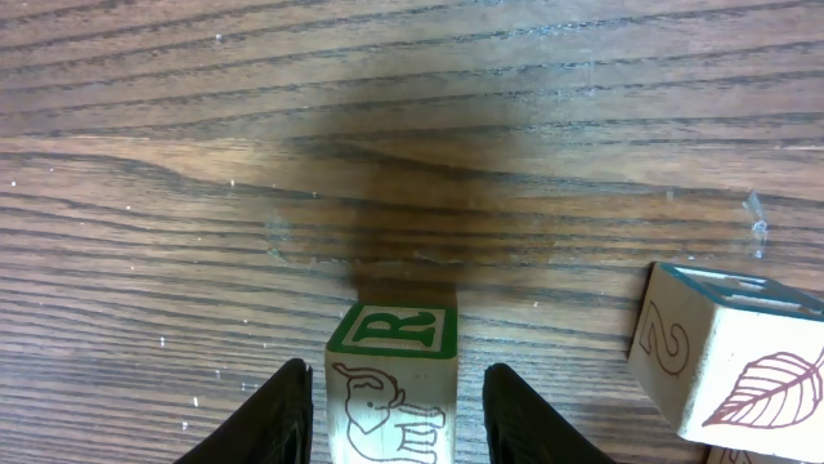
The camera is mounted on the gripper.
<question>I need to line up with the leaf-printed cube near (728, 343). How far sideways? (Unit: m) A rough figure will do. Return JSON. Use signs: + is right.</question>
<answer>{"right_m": 0.06}</answer>
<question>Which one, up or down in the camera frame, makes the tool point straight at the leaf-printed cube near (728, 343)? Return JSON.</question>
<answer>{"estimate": "up"}</answer>
